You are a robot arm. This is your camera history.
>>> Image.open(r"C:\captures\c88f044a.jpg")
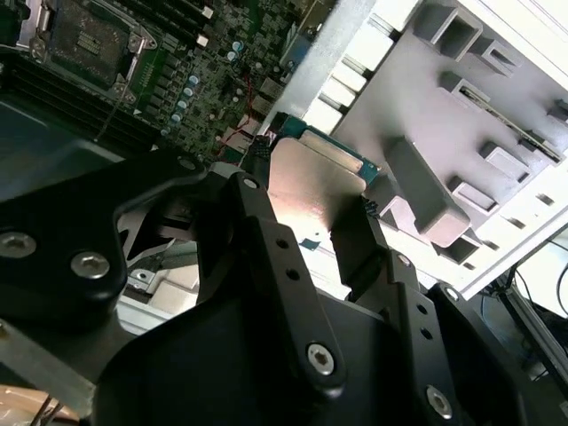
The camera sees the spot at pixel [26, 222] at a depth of 2.6 inches.
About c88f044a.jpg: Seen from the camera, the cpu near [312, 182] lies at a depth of 5.7 inches.
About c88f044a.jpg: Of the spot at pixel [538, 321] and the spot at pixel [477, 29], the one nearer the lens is the spot at pixel [477, 29].
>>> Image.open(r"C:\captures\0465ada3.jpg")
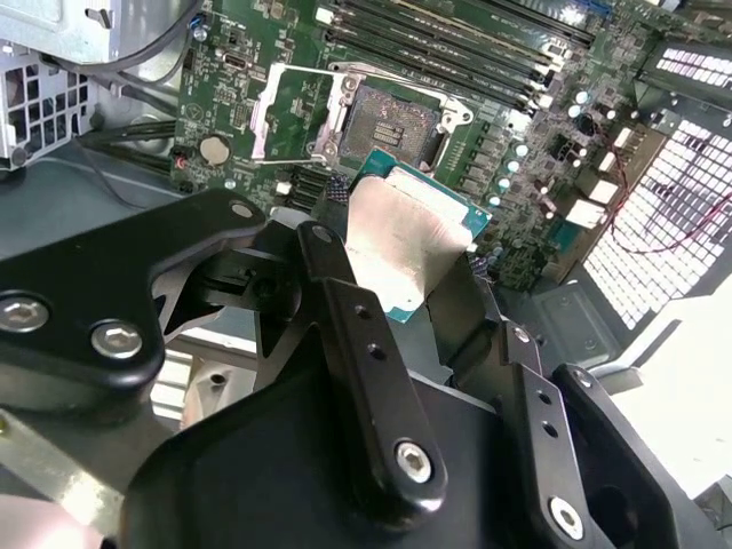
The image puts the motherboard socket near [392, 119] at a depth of 12.2 inches.
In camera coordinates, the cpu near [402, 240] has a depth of 5.8 inches.
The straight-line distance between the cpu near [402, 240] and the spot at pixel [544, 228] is 9.7 inches.
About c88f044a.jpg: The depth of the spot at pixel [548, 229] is 16.8 inches.
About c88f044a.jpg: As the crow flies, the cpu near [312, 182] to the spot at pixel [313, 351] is 3.5 inches.
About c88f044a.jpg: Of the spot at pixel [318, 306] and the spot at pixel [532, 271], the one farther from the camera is the spot at pixel [532, 271].
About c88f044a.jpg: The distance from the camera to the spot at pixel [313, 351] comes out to 2.5 inches.
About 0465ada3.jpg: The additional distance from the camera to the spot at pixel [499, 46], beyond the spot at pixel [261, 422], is 8.7 inches.
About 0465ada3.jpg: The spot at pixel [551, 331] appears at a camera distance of 12.0 inches.
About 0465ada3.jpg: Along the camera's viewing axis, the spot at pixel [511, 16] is 10.9 inches out.
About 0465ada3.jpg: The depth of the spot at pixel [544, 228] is 14.0 inches.
